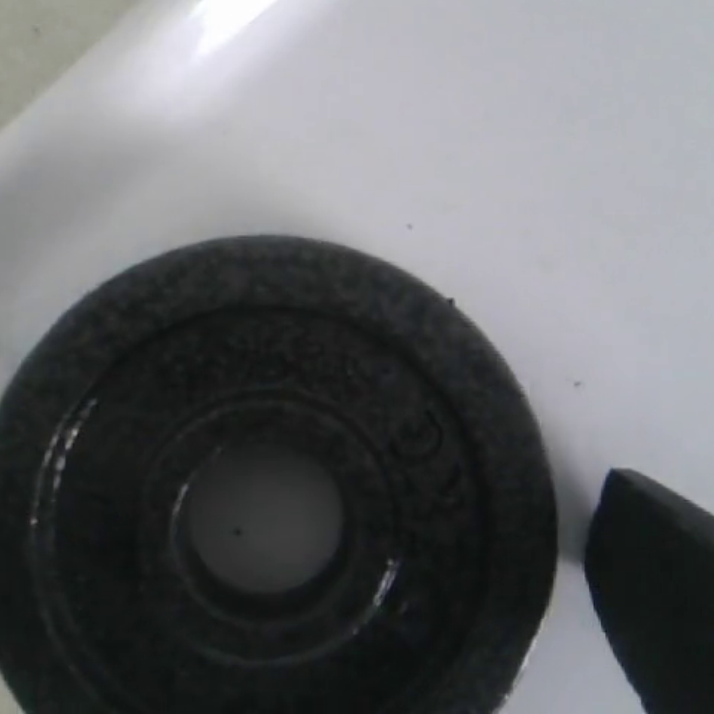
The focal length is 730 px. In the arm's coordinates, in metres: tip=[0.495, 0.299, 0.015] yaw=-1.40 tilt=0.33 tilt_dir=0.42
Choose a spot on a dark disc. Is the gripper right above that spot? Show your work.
Dark disc: pixel (127, 624)
Going straight down, the gripper lands at: (297, 521)
Error right in the image ≈ -0.025 m
Error up in the image ≈ -0.013 m
Image right, in the arm's axes = (cos(yaw), sin(yaw)) = (cos(-1.40), sin(-1.40)) = (0.170, -0.985)
Image up, in the arm's axes = (-sin(yaw), cos(yaw)) = (0.985, 0.170)
Move = error right · image right + error up · image up = -0.025 · (0.170, -0.985) + (-0.013) · (0.985, 0.170) = (-0.017, 0.022) m
New position = tip + move = (0.495, 0.299) + (-0.017, 0.022) = (0.478, 0.321) m
Length of the move = √((-0.017)² + 0.022²) = 0.028 m
Lined up (within 0.02 m)? 0.028 ≥ 0.02, so no
